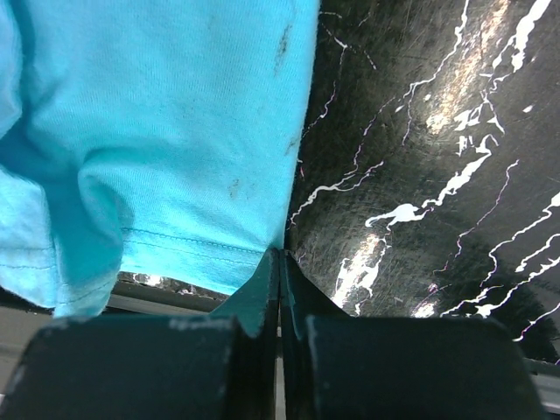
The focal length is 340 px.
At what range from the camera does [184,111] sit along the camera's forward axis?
111mm

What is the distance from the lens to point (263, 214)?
13.3 cm

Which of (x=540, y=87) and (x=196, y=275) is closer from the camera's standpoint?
(x=540, y=87)

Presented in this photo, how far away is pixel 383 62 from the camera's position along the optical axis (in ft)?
0.327

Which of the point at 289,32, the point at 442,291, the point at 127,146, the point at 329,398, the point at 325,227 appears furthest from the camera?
the point at 442,291

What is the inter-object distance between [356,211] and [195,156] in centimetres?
6.4

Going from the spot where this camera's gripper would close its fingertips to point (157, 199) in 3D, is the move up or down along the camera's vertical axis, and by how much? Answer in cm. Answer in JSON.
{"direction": "up", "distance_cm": 2.5}

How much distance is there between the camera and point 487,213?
0.132m

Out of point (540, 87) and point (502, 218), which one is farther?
point (502, 218)

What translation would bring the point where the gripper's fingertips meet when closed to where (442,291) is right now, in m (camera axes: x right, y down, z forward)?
(0.078, 0.018, 0.014)

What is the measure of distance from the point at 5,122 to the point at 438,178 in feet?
0.480

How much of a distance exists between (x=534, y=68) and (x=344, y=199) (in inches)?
2.76

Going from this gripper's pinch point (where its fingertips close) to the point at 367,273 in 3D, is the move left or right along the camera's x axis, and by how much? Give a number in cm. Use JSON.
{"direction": "right", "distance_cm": 4.1}

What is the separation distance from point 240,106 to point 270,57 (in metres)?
0.018

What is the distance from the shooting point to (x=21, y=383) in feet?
0.099

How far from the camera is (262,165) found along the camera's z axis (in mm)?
121

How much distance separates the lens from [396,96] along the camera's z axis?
0.106 metres

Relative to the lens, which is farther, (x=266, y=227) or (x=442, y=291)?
(x=442, y=291)

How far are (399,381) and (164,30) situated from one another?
104 millimetres

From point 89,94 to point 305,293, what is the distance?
0.091 meters

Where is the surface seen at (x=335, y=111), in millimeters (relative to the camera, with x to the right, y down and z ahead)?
(17, -33, 110)

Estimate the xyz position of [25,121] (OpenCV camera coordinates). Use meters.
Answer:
(-0.086, -0.031, 0.113)

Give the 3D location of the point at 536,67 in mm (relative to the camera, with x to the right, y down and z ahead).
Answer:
(73, -42, 98)

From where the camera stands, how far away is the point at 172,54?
10.0 centimetres

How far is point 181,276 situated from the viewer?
6.11 inches

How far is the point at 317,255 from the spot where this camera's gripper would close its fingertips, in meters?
0.017

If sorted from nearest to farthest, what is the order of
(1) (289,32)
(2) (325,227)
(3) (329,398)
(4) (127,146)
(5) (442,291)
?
1. (3) (329,398)
2. (1) (289,32)
3. (4) (127,146)
4. (2) (325,227)
5. (5) (442,291)
